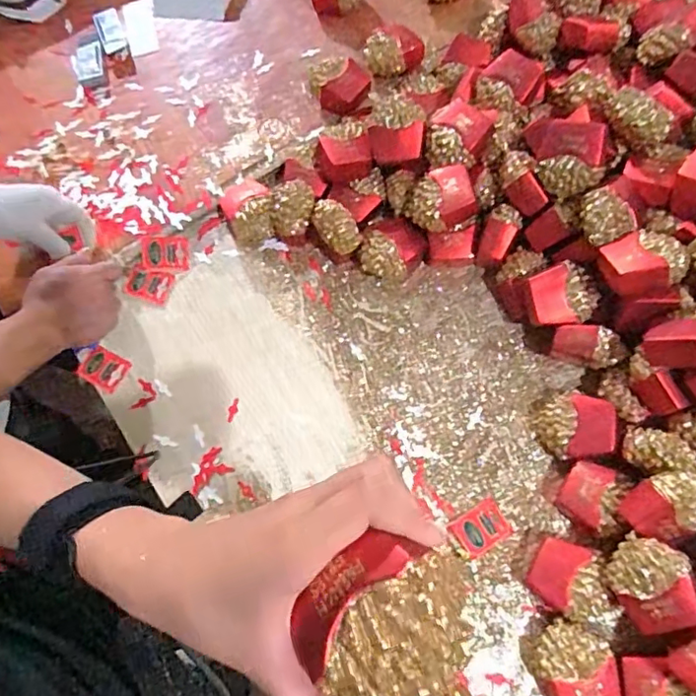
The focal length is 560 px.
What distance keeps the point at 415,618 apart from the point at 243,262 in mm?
586

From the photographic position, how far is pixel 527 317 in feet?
2.145

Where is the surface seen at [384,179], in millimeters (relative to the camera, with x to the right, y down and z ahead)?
(48, -219, 725)

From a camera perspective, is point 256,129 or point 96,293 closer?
point 96,293

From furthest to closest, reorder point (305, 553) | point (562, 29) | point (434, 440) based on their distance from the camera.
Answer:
point (562, 29)
point (434, 440)
point (305, 553)

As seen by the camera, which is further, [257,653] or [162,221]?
[162,221]

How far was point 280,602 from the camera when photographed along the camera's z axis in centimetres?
24.0

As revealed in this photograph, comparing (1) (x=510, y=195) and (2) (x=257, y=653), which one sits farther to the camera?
(1) (x=510, y=195)

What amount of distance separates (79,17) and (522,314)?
2.836ft

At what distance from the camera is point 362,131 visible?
711 mm

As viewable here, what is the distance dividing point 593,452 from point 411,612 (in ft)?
1.464

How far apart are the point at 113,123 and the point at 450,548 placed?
750 mm

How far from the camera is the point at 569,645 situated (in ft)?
1.812

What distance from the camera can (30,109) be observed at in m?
0.860

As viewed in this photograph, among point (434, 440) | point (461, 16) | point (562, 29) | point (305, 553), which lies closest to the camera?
point (305, 553)

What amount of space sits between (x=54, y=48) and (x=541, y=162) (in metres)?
0.782

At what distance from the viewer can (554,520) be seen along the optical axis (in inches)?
24.47

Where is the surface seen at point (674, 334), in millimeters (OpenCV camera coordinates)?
(318, -13, 541)

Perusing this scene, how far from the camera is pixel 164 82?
0.847 metres

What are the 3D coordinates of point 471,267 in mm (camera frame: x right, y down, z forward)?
(160, -104, 718)

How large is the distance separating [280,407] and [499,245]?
328mm

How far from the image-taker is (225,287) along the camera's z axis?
0.729 m

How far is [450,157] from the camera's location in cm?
68.1
